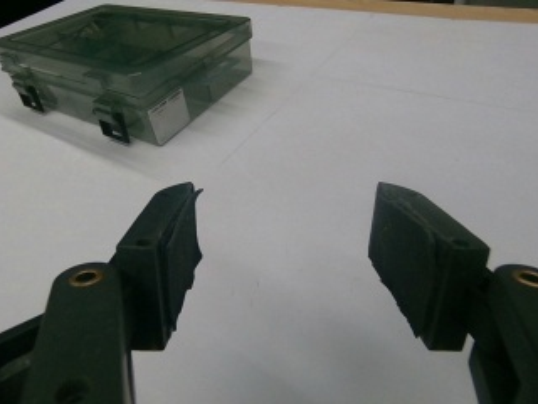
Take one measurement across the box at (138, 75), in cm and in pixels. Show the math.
Real span ≈ 20.5 cm
Edge pixels: (2, 64), (237, 83)
Apparent span = sqrt((237 - 2)^2 + (83 - 64)^2) = 236 px
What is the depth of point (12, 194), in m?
0.252
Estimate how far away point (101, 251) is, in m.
0.205
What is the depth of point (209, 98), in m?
0.294
